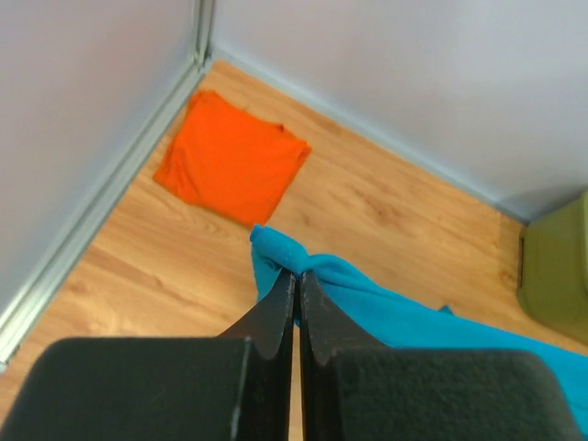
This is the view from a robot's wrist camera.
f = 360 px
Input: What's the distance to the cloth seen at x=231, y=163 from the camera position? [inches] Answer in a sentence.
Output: The scene depth at the cloth seen at x=231, y=163 is 24.2 inches.
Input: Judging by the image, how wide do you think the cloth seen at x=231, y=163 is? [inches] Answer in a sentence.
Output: For the cloth seen at x=231, y=163, the width is 8.0 inches.
